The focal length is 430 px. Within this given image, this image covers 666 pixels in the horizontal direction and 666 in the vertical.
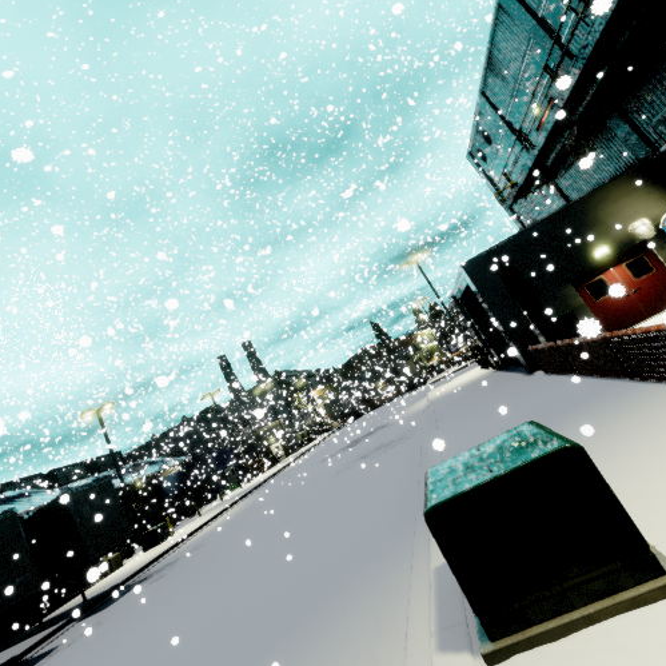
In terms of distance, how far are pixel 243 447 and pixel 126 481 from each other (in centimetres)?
2065

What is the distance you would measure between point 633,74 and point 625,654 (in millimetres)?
18692

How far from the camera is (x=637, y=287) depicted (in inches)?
661

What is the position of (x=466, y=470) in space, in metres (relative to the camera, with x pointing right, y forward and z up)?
(1.17, 4.09, -1.21)

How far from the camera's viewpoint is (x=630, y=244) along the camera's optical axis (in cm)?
1682

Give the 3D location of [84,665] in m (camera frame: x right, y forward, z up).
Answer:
(-5.82, 10.15, -7.67)

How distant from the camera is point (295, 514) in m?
15.3

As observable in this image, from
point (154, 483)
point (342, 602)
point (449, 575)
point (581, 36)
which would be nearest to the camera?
point (449, 575)

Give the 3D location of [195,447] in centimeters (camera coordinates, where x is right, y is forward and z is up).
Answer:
(-1754, 5377, -1426)

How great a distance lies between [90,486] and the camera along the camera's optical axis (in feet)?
60.0

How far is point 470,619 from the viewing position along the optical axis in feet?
13.4

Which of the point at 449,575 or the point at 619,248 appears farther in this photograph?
the point at 619,248

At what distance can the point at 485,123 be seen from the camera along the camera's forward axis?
28.5 meters

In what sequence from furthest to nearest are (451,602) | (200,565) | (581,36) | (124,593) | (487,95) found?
1. (487,95)
2. (124,593)
3. (581,36)
4. (200,565)
5. (451,602)

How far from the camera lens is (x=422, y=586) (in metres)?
5.58

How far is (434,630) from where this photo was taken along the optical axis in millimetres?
4121

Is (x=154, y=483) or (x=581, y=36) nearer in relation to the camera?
(x=581, y=36)

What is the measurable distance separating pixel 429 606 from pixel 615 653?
2.39 metres

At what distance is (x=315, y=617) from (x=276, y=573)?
339cm

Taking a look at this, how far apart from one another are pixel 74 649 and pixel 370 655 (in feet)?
39.9

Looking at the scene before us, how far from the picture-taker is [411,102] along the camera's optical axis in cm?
717

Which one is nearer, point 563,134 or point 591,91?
point 591,91

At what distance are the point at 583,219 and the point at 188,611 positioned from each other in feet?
60.1
